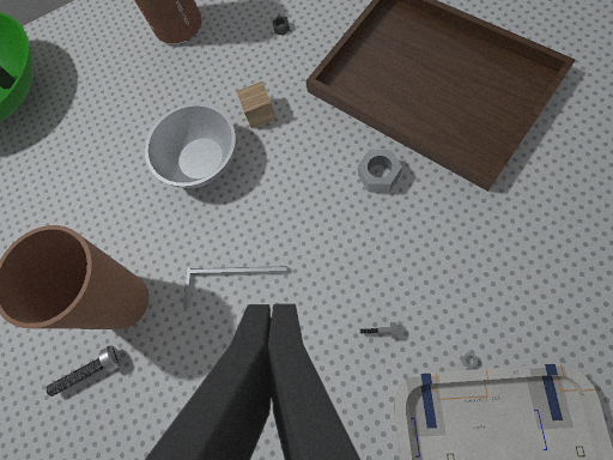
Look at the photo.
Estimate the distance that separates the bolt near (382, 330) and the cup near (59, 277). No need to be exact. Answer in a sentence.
A string stretched from the bolt near (382, 330) to the cup near (59, 277) would measure 25 centimetres.
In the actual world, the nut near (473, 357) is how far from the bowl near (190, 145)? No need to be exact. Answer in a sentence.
The distance from the nut near (473, 357) to the bowl near (190, 145) is 30 centimetres.
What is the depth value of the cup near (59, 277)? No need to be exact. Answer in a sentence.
The z-distance from the camera to the cup near (59, 277) is 33 centimetres.
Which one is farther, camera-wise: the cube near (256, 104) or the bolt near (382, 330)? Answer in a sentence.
Given the cube near (256, 104) and the bolt near (382, 330), the farther one from the lens is the cube.
